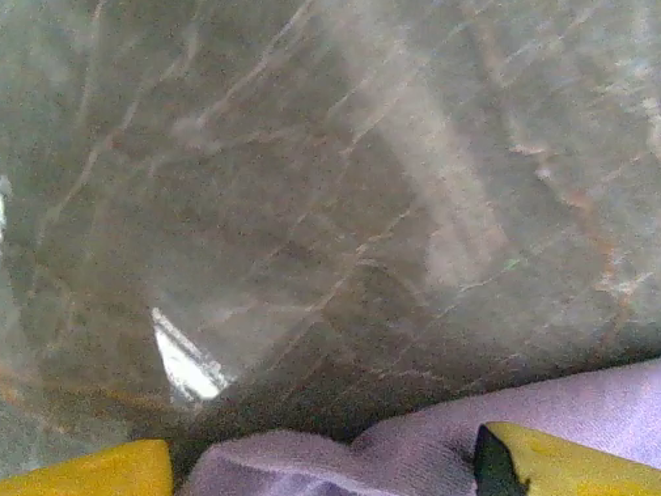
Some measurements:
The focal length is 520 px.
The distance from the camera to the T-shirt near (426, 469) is 10 cm.
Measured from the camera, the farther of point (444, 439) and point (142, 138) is point (444, 439).
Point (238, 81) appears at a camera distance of 7 cm.
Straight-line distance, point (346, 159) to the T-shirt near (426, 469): 6 cm.
